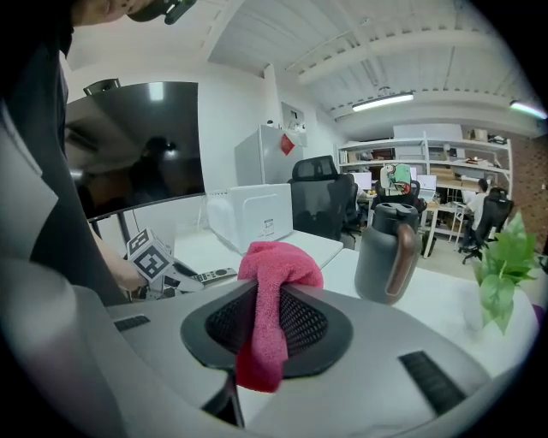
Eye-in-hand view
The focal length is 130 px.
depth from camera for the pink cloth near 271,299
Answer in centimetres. Approximately 9.2 cm.
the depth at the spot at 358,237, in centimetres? Depth: 212.7 cm.
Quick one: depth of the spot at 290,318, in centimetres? I'd estimate 7.9 cm.
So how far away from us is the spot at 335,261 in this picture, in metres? Around 0.404 m.
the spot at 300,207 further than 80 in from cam No
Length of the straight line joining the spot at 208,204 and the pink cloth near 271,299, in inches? Around 26.7 in, point to point.
